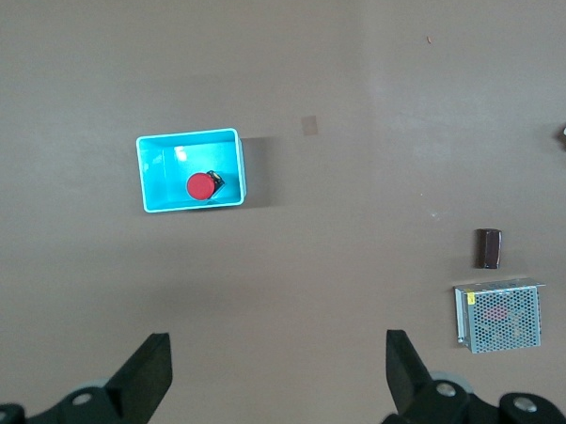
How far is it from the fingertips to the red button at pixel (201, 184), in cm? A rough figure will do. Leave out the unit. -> 38
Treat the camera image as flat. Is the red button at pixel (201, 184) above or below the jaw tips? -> above
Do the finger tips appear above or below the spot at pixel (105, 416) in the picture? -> above
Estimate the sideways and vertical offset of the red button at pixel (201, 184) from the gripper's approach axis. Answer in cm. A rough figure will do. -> left 13, up 6
